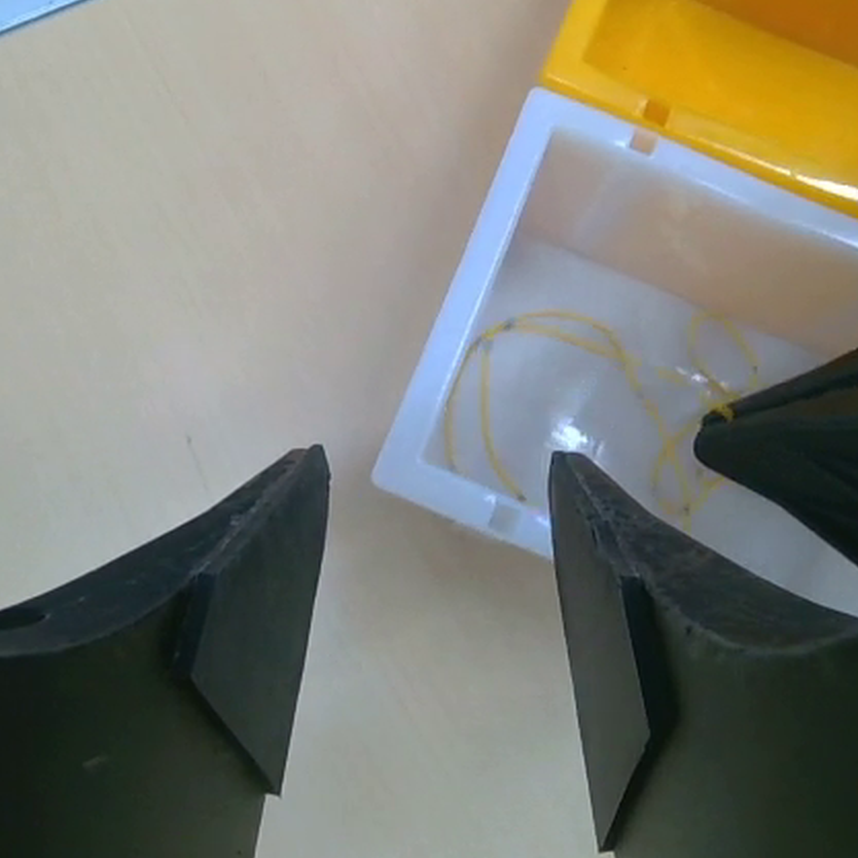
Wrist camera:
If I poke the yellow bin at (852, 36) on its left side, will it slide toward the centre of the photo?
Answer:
no
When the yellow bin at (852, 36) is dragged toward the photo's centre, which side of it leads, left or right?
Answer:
left
